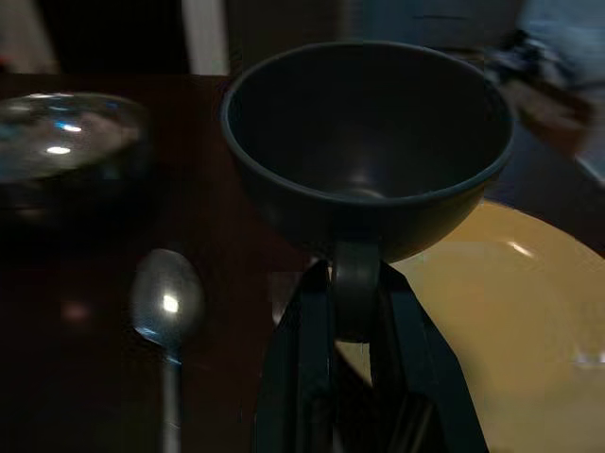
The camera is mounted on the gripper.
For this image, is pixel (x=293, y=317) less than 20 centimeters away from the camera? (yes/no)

Yes.

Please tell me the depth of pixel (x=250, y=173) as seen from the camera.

10.0 centimeters.

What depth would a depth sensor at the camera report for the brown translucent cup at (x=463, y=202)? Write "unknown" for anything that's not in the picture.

unknown

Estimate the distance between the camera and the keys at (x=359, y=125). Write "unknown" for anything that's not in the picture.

unknown

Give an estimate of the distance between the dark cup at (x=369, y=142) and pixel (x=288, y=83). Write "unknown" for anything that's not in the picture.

4.4 centimeters.

